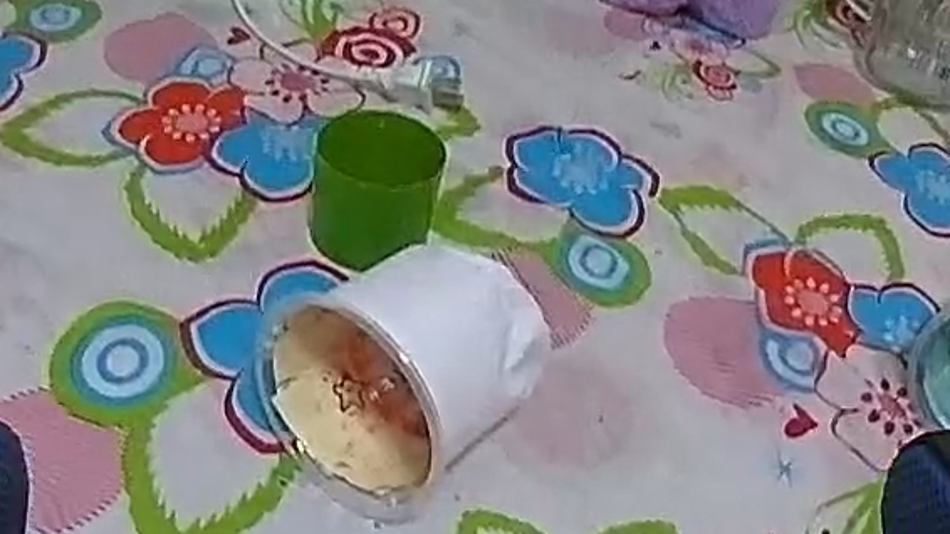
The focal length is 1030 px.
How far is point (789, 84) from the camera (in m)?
0.609
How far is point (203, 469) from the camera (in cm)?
32.5
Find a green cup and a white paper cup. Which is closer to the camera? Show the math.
Green cup: pixel (376, 162), depth ≈ 43.2 cm
White paper cup: pixel (368, 405), depth ≈ 35.1 cm
Compare the depths: 35.1 < 43.2
Closer to the camera: white paper cup
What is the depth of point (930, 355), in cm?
39.1
